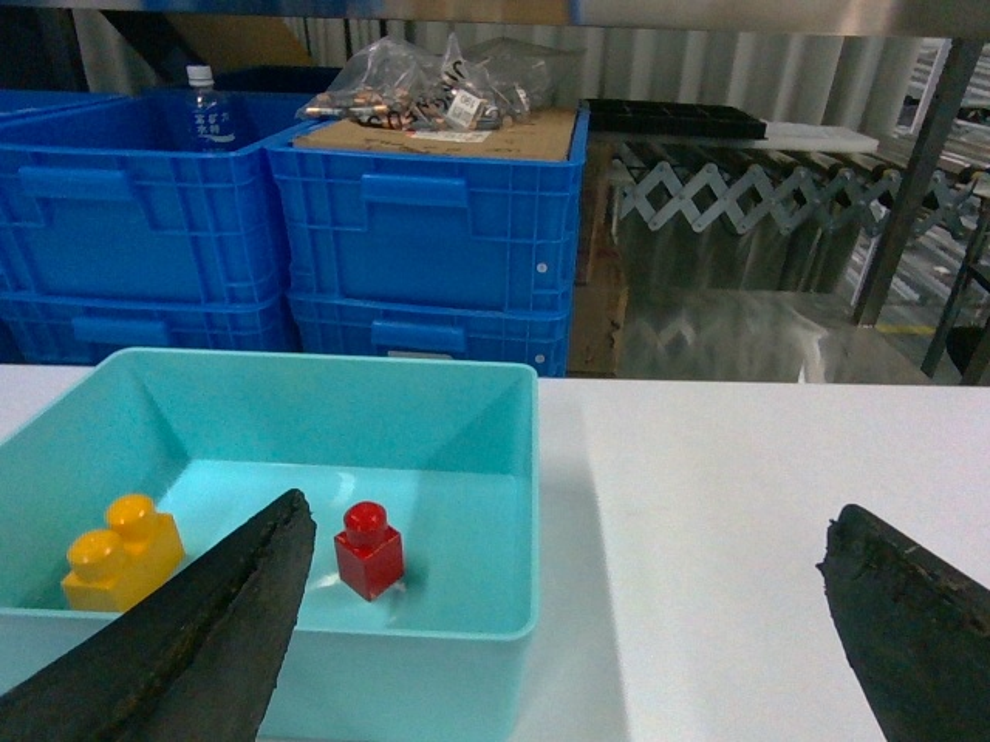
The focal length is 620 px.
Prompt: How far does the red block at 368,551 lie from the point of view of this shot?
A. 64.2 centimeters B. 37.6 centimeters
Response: B

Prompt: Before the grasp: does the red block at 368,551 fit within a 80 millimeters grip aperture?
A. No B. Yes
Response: B

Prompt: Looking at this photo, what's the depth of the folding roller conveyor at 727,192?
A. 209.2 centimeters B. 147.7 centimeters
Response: B

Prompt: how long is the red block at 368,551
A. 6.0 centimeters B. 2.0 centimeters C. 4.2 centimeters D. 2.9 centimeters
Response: A

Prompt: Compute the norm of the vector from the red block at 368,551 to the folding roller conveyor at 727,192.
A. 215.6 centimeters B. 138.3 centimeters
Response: B

